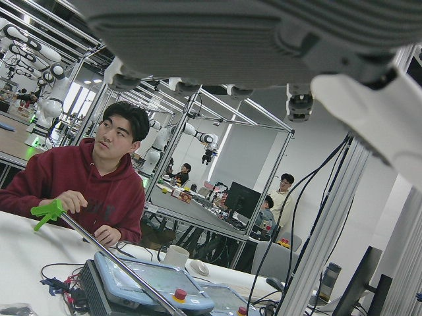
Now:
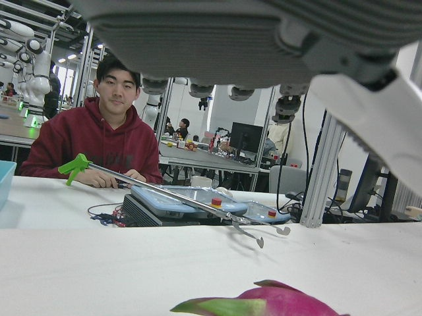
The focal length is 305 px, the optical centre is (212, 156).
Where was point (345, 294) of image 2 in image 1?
out of view
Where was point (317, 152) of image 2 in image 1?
[301, 262]
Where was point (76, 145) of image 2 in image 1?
[58, 185]
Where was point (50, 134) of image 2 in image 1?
[34, 169]
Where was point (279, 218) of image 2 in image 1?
out of view
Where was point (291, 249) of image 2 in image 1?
out of view
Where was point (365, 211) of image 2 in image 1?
out of view
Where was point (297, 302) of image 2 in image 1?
out of view
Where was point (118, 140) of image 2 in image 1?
[104, 188]
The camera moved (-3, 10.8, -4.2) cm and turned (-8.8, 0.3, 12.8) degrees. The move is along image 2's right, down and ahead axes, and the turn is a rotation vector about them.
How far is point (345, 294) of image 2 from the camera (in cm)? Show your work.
In image 1: out of view, so can't triangulate
Estimated depth ≈ 50.8 cm
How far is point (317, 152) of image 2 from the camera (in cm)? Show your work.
In image 1: (301, 262)
Lens distortion: small
Corrected for the turn = (301, 262) rotated by (8.8, -0.3, -12.8) degrees = (312, 191)
Parallax in y = 191 − 152 = 39 px
Pixels from centre = 191 − 156 = 35 px
Depth = (focal length × move down − pixels from centre × move ahead) ÷ parallax = (305 × 10.8 − 35 × (-4.2)) ÷ 39 = (3294 − (-147)) ÷ 39 = 3441 ÷ 39 = 88.2 cm
